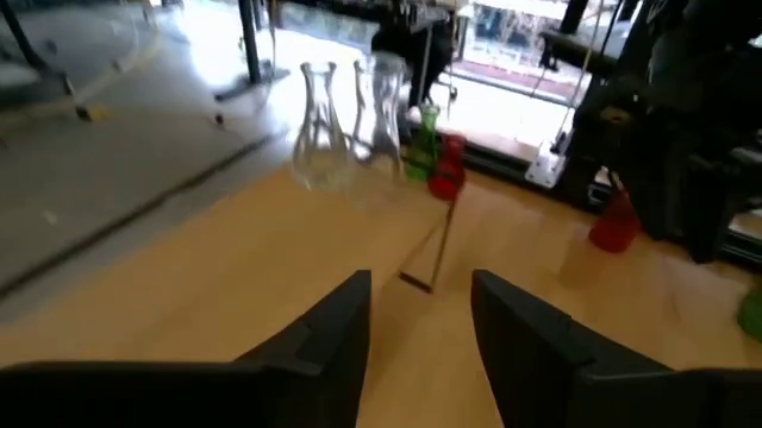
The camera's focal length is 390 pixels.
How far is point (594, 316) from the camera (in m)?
0.50
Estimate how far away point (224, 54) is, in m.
3.24
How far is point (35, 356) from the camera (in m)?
0.25
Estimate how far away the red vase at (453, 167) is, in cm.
67.6
